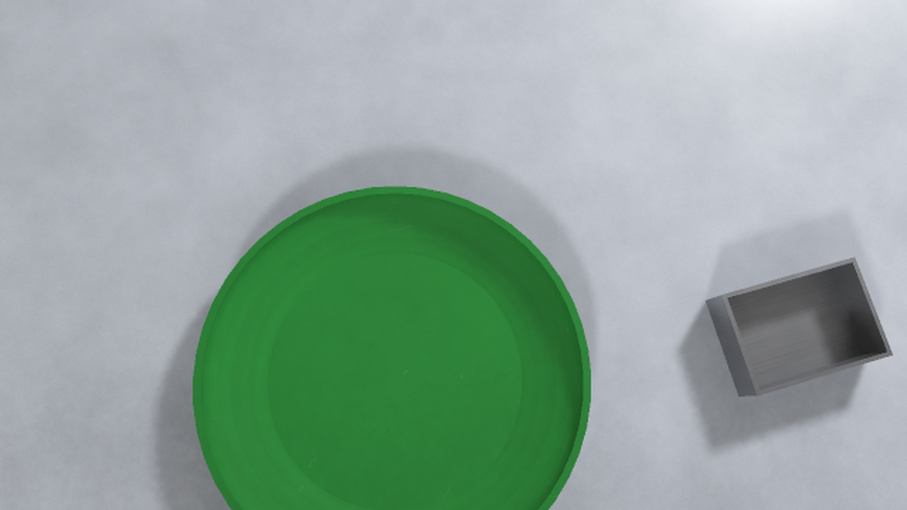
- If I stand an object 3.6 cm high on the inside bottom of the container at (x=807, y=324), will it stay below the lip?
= Nope.
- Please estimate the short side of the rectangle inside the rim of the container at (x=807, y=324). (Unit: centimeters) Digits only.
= 4.8
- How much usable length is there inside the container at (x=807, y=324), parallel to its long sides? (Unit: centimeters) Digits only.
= 7.1
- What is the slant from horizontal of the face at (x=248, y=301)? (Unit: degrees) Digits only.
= 27
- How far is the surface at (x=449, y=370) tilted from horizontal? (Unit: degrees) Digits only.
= 0
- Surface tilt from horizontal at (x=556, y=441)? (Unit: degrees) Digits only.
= 30
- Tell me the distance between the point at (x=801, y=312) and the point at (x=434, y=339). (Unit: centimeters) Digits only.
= 19.9
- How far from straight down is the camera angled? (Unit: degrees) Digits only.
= 12
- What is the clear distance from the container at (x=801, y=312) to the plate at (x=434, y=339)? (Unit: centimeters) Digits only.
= 7.4
